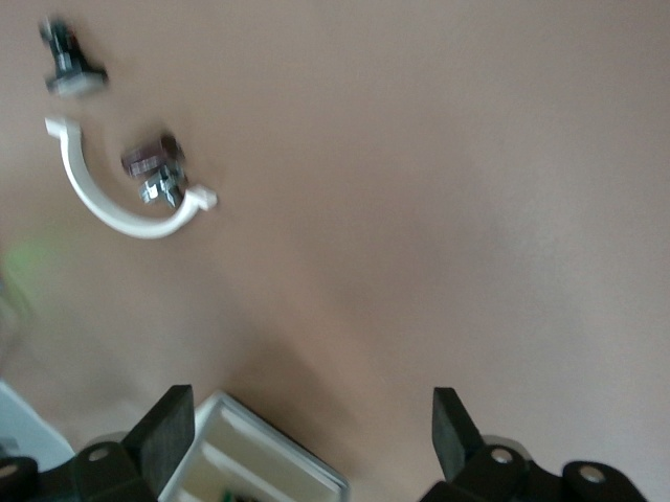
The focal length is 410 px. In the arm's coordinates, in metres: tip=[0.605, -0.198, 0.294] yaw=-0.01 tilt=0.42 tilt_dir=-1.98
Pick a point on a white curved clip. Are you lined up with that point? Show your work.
White curved clip: pixel (199, 198)
Spot straight below the gripper: (376, 185)
Gap right in the picture: about -0.196 m
Gap up in the picture: about -0.018 m
Picture right, in the arm's axes = (cos(yaw), sin(yaw)) = (cos(-0.01), sin(-0.01)) = (1.000, -0.010)
Picture up, in the arm's axes = (-sin(yaw), cos(yaw)) = (0.010, 1.000)
Move = gap right * picture right + gap up * picture up = -0.196 * (1.000, -0.010) + (-0.018) * (0.010, 1.000) = (-0.196, -0.016) m
New position = tip + move = (0.605, -0.198) + (-0.196, -0.016) = (0.409, -0.214) m
Distance to move = sqrt((-0.196)^2 + (-0.016)^2) = 0.197 m
Lined up (within 0.02 m)? 0.197 >= 0.02, so no
